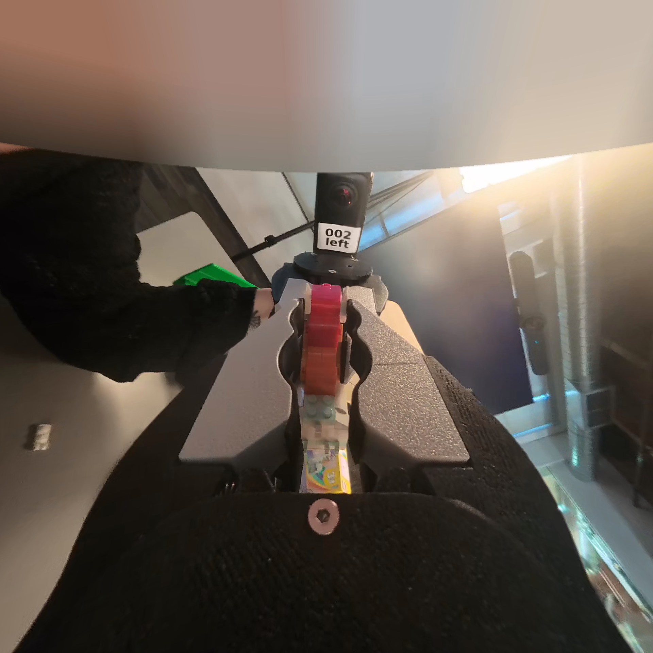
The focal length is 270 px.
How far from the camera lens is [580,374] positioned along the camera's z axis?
9.944 feet

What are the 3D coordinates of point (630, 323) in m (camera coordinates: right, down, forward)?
(2.892, -0.028, 2.611)

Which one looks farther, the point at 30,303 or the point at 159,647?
the point at 30,303

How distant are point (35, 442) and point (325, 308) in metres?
0.305

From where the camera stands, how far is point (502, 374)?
1.996 metres

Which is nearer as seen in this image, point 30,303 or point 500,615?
point 500,615

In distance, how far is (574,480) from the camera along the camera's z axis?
4102 mm

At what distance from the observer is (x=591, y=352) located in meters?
2.849

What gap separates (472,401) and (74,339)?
1.111ft

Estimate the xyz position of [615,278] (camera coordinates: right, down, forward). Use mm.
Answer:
(2683, -451, 2547)

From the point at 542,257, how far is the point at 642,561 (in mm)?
3862

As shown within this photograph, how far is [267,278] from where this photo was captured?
10.015 feet

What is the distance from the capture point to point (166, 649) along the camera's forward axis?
1.46 inches

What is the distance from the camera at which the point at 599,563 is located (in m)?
4.238

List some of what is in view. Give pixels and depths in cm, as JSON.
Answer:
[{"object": "white label", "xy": [338, 238], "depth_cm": 25.9}]

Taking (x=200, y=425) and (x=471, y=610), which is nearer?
(x=471, y=610)

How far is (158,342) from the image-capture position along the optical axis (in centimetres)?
28.1

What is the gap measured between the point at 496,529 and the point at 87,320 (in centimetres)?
33.6
